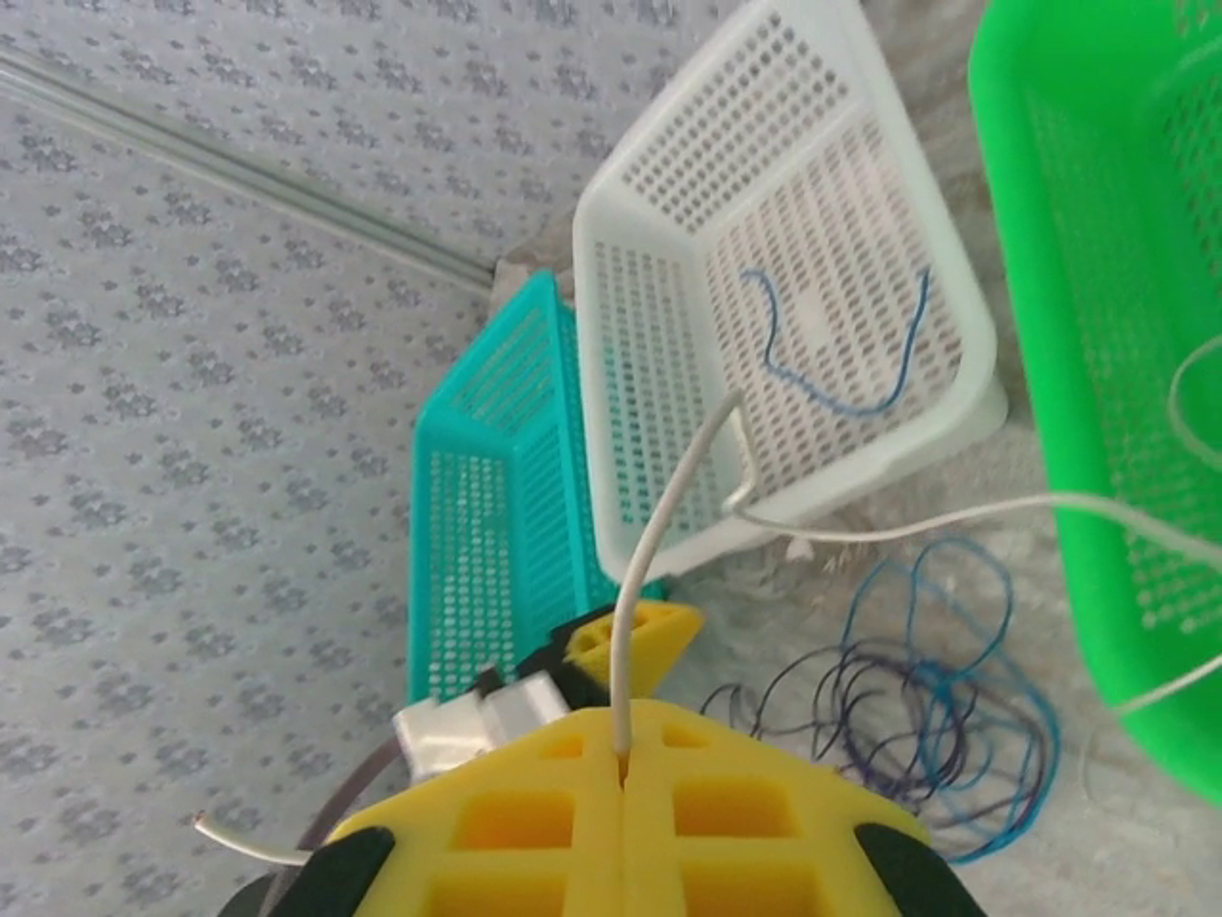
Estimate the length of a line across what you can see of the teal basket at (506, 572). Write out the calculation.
True size ≈ 34.3 cm
Edge pixels: (510, 670), (519, 291)
Size in pixels = √((519 − 510)² + (670 − 291)²) = 379 px
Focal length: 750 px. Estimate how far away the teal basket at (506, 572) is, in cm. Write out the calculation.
Distance from the camera = focal length × true size / size in pixels = 750 × 34.3 / 379 = 67.9 cm
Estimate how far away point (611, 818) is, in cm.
6.5
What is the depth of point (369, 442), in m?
0.92
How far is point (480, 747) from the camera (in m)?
0.25
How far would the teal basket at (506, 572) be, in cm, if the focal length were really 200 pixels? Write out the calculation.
Distance from the camera = focal length × true size / size in pixels = 200 × 34.3 / 379 = 18.1 cm
